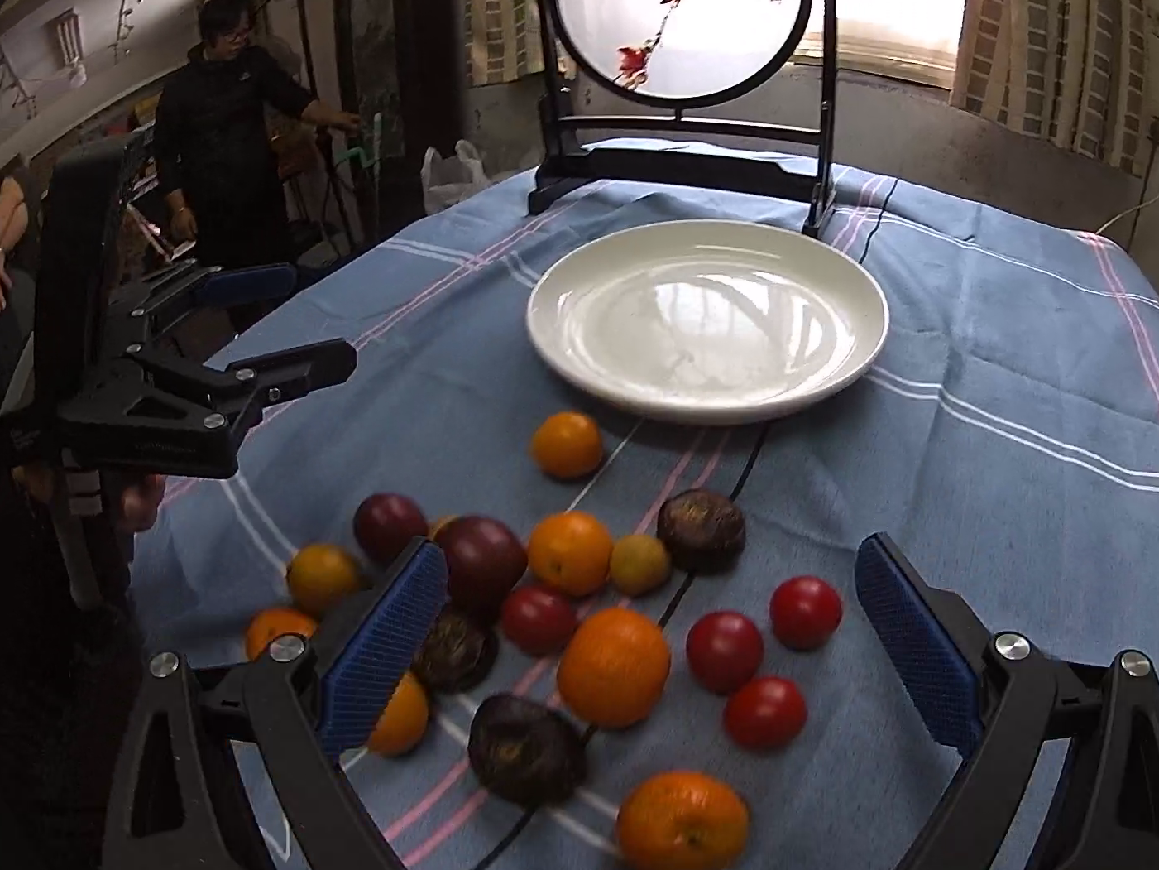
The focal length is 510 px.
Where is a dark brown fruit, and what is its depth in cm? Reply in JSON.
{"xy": [702, 529], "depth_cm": 21.6}
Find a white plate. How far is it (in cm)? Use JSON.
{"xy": [671, 320], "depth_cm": 37.3}
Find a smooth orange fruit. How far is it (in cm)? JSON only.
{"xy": [615, 660], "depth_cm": 15.5}
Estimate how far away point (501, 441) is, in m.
0.292
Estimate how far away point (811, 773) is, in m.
0.146
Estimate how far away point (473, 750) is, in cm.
14.3
